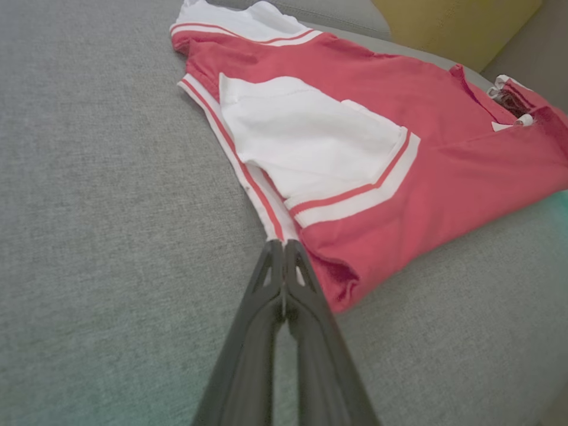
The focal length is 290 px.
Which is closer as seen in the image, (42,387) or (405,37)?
(42,387)

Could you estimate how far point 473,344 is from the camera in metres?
0.175

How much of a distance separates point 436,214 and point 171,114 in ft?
0.598

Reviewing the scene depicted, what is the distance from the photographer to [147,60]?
0.643ft

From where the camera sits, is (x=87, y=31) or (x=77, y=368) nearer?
(x=77, y=368)

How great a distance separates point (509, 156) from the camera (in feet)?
0.958

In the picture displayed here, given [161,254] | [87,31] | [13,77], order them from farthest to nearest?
[87,31] > [13,77] > [161,254]

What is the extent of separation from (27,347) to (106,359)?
0.086 ft

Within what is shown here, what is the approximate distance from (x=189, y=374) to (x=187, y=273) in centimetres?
4.1

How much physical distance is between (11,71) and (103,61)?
4.9 cm

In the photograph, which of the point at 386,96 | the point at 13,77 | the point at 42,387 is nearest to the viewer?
the point at 42,387

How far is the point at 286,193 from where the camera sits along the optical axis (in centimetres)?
14.5

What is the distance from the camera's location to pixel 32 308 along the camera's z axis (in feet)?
0.327

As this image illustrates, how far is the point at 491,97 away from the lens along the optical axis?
0.425m

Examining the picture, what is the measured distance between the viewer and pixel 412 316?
0.539ft

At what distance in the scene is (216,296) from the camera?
0.127 metres

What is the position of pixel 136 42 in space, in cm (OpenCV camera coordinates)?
(-10.4, -12.1, 20.5)

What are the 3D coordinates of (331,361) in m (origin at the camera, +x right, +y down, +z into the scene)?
(0.010, 0.032, 0.061)

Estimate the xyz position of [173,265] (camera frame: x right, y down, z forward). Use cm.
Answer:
(-4.9, 2.3, 12.7)

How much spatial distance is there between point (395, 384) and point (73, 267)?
0.515 feet

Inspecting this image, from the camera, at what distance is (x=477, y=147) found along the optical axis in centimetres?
27.4

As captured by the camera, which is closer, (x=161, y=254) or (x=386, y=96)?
(x=161, y=254)

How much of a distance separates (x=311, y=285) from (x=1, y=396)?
0.106 metres
